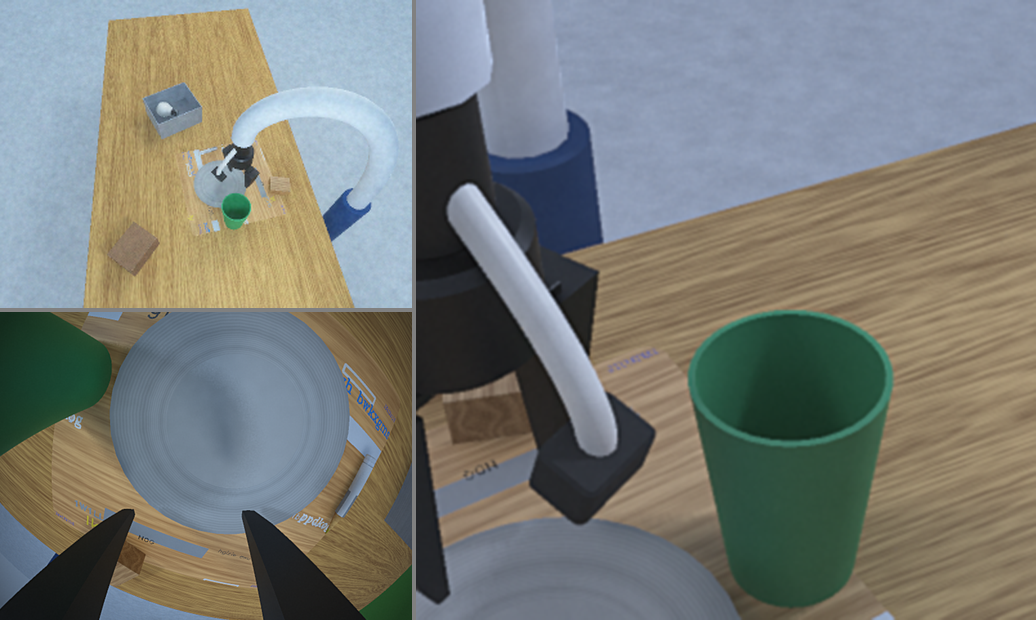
How far off is the marker at (353, 490) from the plate at (229, 414)?
Answer: ~14.4 centimeters
The cup at (45, 377) nearer to the lens than the plate at (229, 414)?
Answer: Yes
What is the depth value of the marker at (353, 490)?
Answer: ~13.6 centimeters
In this picture, how far from the camera is point (237, 604)?
Answer: ~23.4 centimeters
